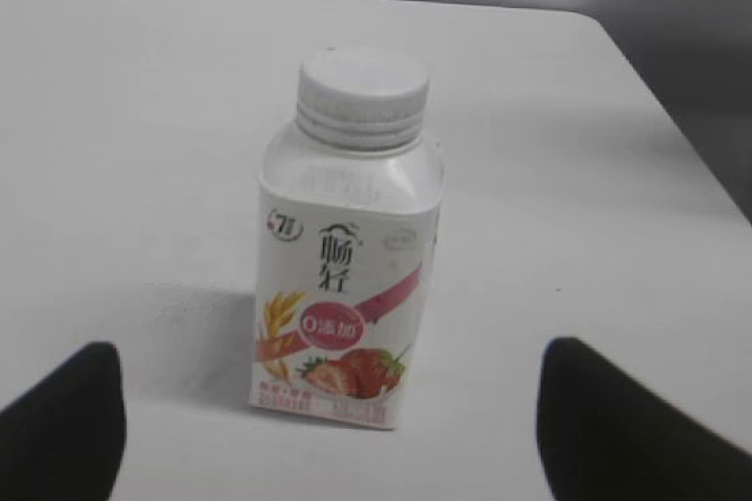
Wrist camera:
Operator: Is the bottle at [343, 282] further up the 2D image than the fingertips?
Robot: yes
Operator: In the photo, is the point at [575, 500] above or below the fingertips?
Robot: below
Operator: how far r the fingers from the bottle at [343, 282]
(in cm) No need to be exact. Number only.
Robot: 9
